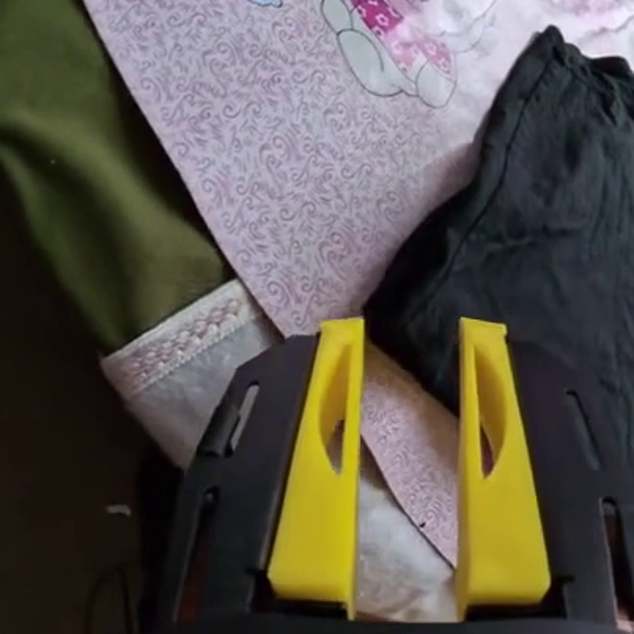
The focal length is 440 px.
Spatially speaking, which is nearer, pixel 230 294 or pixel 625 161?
pixel 230 294

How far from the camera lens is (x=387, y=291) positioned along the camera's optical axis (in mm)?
247

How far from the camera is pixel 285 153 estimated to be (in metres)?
0.234

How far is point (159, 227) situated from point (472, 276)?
0.600 ft

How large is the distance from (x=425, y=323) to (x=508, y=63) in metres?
0.239

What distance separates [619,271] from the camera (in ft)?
1.166

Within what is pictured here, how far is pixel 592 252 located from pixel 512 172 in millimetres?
120

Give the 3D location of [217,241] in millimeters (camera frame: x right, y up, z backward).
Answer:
(-50, 38, -221)

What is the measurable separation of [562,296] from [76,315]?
1.072ft

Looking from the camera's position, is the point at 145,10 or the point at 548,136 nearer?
the point at 145,10

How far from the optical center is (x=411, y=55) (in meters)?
0.268

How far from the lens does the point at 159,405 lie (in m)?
0.214

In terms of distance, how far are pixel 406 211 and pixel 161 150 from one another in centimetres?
14.4

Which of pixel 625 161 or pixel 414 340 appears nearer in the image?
pixel 414 340

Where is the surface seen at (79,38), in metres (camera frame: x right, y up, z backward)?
(-0.126, 0.139, -0.186)

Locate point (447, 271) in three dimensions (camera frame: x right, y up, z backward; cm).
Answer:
(7.6, 2.7, -25.1)

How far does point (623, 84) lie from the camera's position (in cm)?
35.2

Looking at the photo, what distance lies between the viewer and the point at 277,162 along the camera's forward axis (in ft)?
0.763

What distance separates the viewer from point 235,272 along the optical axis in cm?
22.5

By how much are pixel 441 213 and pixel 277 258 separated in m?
0.105

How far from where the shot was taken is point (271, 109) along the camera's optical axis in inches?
9.01
